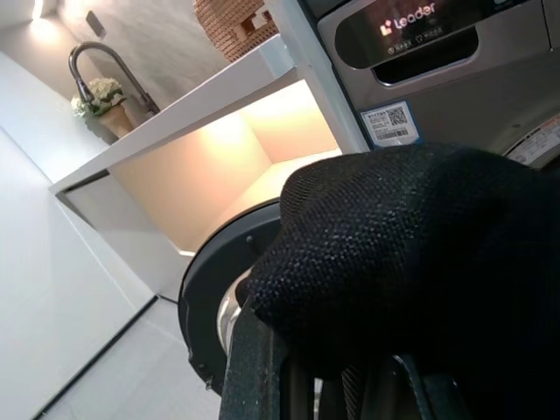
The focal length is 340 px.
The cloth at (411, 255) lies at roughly 7.3 centimetres from the camera.
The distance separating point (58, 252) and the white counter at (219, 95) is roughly 144.9 centimetres.
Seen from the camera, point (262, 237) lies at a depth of 40.2 centimetres.
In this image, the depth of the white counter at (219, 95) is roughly 43.1 centimetres.
